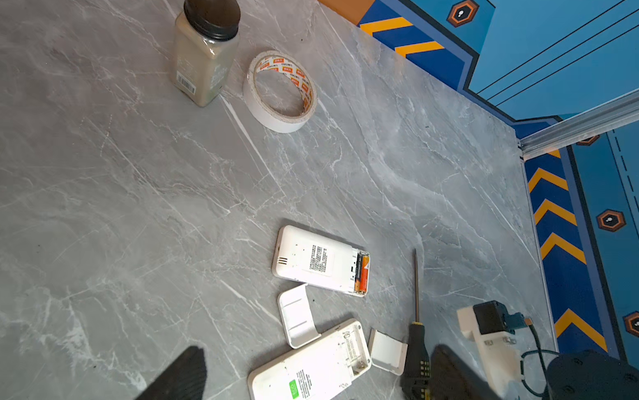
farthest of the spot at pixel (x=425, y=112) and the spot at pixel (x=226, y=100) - The spot at pixel (x=425, y=112)
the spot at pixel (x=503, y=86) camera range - 0.601 meters
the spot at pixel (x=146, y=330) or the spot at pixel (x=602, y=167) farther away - The spot at pixel (x=602, y=167)
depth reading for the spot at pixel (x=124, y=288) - 0.235 meters
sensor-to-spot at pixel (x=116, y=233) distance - 0.242 meters
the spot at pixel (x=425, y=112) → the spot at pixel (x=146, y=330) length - 0.526 meters
